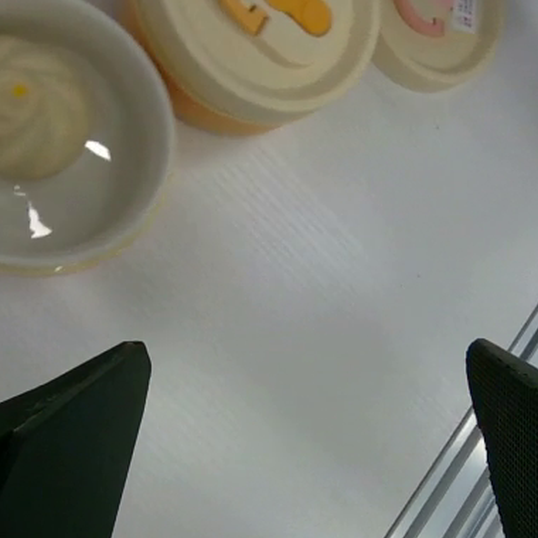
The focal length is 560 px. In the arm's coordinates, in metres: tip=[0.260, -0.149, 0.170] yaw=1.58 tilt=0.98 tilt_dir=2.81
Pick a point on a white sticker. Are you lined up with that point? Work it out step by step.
White sticker: pixel (466, 7)
Going straight down, the gripper lands at: (172, 327)
Gap right in the image ≈ 0.187 m
Gap up in the image ≈ 0.205 m
Image right, in the arm's axes = (cos(yaw), sin(yaw)) = (cos(1.58), sin(1.58)) = (-0.009, 1.000)
Image up, in the arm's axes = (-sin(yaw), cos(yaw)) = (-1.000, -0.009)
Move = gap right × image right + gap up × image up = 0.187 × (-0.009, 1.000) + 0.205 × (-1.000, -0.009) = (-0.207, 0.185) m
Target = tip + move = (0.260, -0.149) + (-0.207, 0.185) = (0.053, 0.036) m
Distance to move = √((-0.207)² + 0.185²) = 0.278 m
Lined up (within 0.02 m)? 0.278 ≥ 0.02, so no
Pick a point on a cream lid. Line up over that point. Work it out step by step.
Cream lid: pixel (265, 29)
Going straight down, the gripper lands at: (172, 327)
Gap right in the image ≈ 0.025 m
Gap up in the image ≈ 0.135 m
Image right, in the arm's axes = (cos(yaw), sin(yaw)) = (cos(1.58), sin(1.58)) = (-0.009, 1.000)
Image up, in the arm's axes = (-sin(yaw), cos(yaw)) = (-1.000, -0.009)
Move = gap right × image right + gap up × image up = 0.025 × (-0.009, 1.000) + 0.135 × (-1.000, -0.009) = (-0.135, 0.024) m
Target = tip + move = (0.260, -0.149) + (-0.135, 0.024) = (0.125, -0.125) m
Distance to move = √((-0.135)² + 0.024²) = 0.137 m
Lined up before moving (within 0.02 m)? 0.137 ≥ 0.02, so no
